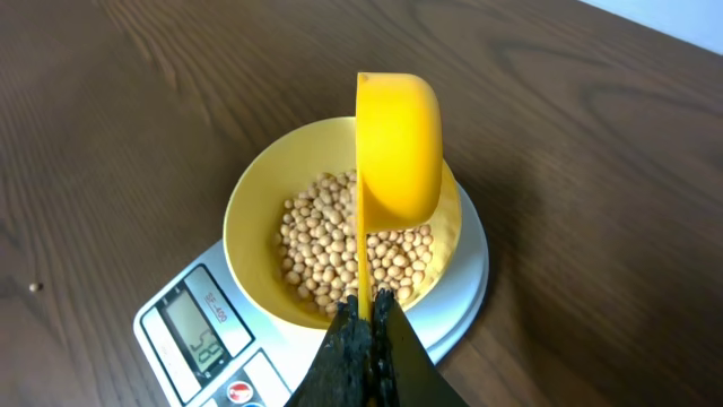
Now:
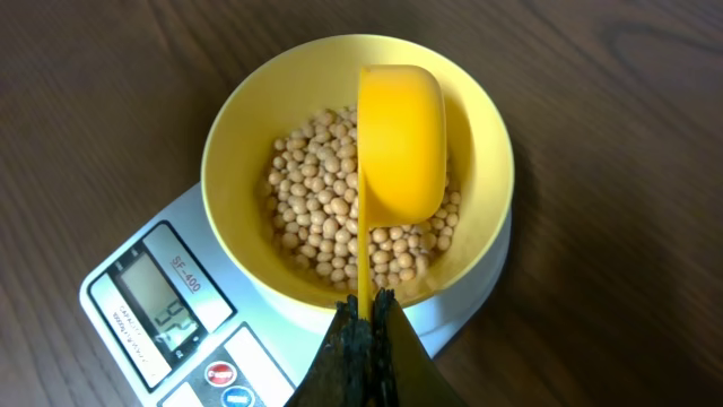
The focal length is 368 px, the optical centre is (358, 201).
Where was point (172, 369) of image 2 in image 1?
[201, 387]
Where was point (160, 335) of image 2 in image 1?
[194, 359]
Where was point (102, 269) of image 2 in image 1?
[152, 303]
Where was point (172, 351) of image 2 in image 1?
[202, 372]
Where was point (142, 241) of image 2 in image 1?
[184, 280]
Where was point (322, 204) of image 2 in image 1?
[324, 246]
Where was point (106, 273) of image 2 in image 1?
[155, 306]
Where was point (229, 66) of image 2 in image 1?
[259, 136]
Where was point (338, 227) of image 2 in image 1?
[338, 263]
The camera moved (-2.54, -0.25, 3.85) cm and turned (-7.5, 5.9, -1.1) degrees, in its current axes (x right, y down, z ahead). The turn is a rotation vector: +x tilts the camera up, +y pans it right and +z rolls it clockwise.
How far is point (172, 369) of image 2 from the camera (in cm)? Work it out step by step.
Same point in image 1: (201, 387)
Lens distortion: small
Without the rotation = (201, 387) rotated by (7.5, -5.9, 1.1) degrees = (161, 334)
Shift in y = 334 − 369 = -35 px
Pixels from centre = 334 − 201 = 133 px
Depth = (focal length × move down − pixels from centre × move ahead) ÷ shift = (368 × (-0.25) − 133 × 3.85) ÷ (-35) = (-92 − 512.05) ÷ (-35) = -604.05 ÷ (-35) = 17.3 cm
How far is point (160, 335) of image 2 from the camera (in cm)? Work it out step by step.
Same point in image 1: (194, 359)
Lens distortion: small
Without the rotation = (194, 359) rotated by (7.5, -5.9, 1.1) degrees = (153, 308)
Shift in y = 308 − 335 = -27 px
Pixels from centre = 308 − 201 = 107 px
Depth = (focal length × move down − pixels from centre × move ahead) ÷ shift = (368 × (-0.25) − 107 × 3.85) ÷ (-27) = (-92 − 411.95) ÷ (-27) = -503.95 ÷ (-27) = 18.7 cm
